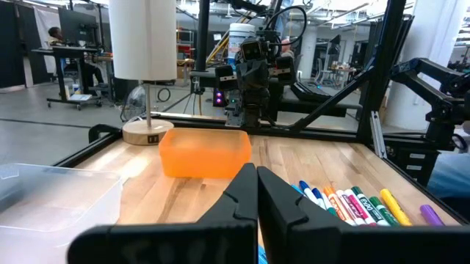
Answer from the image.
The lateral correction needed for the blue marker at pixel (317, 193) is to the right.
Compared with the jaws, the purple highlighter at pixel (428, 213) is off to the right.
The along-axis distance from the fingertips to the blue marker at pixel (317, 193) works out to 23.1 centimeters.
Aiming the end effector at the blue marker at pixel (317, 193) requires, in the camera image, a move down.
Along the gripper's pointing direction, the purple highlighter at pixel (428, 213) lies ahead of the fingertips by 19.6 centimeters.
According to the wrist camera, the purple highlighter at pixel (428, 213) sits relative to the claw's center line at 17.6 centimeters down.
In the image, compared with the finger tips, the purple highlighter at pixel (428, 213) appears lower.
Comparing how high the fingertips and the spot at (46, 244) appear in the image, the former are higher.
